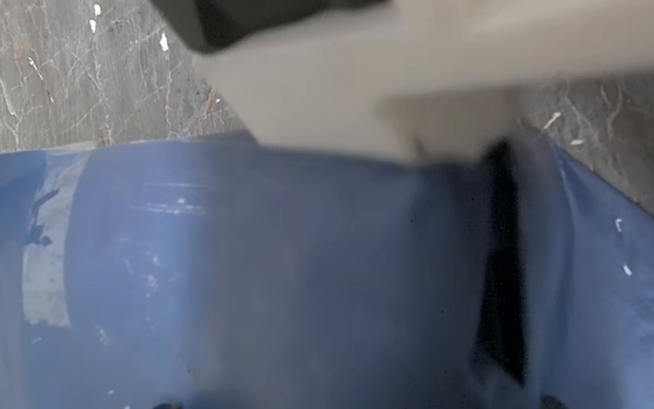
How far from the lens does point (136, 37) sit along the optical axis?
8.64 inches

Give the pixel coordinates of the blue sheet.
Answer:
(14, 298)

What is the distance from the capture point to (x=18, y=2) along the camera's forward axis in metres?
0.277

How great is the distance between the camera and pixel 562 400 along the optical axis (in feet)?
0.344

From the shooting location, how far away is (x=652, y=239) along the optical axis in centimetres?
10.9

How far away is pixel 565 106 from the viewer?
121 millimetres
